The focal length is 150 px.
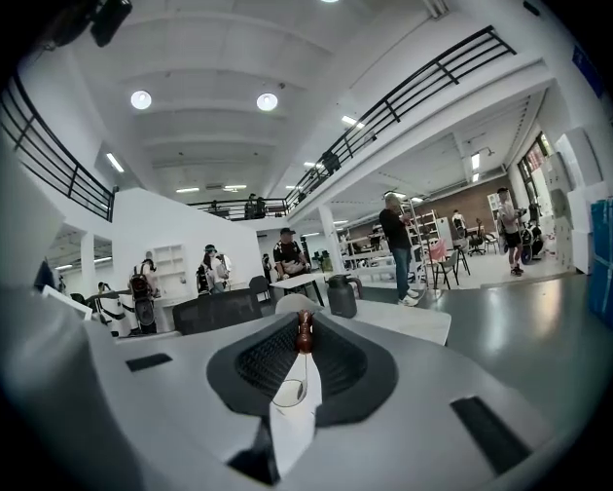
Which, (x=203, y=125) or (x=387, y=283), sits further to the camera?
(x=203, y=125)

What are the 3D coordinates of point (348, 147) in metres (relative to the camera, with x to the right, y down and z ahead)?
(0.905, -2.104, 2.747)

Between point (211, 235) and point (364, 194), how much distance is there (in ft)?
13.565

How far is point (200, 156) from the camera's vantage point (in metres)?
4.695

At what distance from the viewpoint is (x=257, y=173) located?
22.640 ft

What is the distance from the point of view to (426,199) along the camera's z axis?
4664 mm

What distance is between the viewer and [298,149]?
464.2 centimetres

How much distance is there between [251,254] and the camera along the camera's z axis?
352.0 centimetres

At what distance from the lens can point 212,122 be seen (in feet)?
11.647

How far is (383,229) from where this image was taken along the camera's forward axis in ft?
6.163

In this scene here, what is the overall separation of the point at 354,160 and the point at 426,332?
2916 mm

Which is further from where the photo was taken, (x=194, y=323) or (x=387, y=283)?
(x=387, y=283)

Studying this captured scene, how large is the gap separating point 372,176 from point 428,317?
9.605 feet

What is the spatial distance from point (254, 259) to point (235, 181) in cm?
559.8

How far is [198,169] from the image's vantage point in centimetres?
523.5

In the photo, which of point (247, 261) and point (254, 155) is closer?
point (247, 261)

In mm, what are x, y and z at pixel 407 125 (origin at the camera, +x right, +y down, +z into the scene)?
(1469, -1764, 1527)
